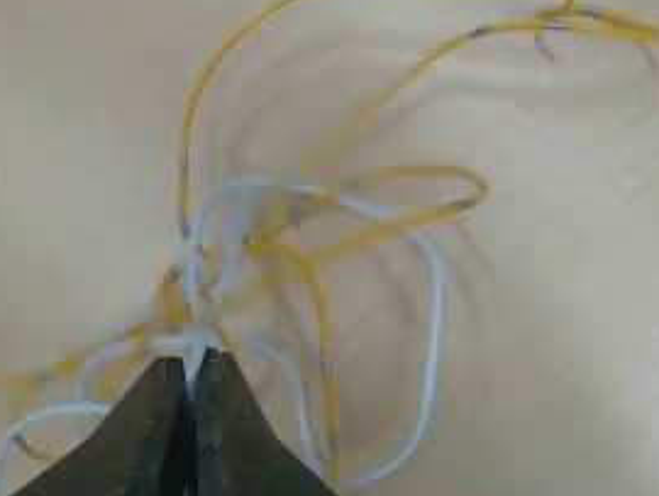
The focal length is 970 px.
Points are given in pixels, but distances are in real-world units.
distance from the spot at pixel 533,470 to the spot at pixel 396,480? about 2.5 centimetres
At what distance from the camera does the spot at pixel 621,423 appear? about 18.2 centimetres
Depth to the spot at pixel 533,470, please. about 18.4 centimetres
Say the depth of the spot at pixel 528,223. about 18.7 centimetres
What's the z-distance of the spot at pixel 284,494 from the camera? about 8.9 centimetres
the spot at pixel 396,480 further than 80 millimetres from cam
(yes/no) yes
